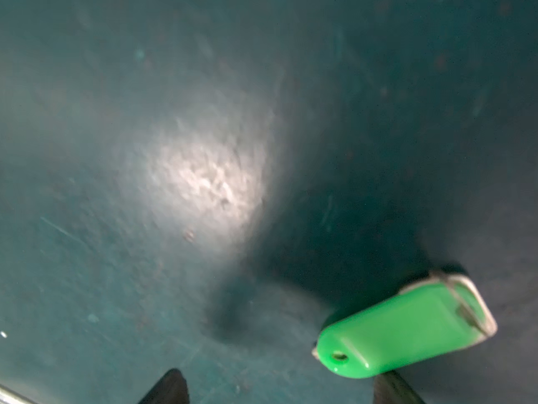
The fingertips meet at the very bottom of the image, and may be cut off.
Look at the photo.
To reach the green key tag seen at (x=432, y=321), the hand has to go right.
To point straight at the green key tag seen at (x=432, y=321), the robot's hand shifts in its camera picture up.
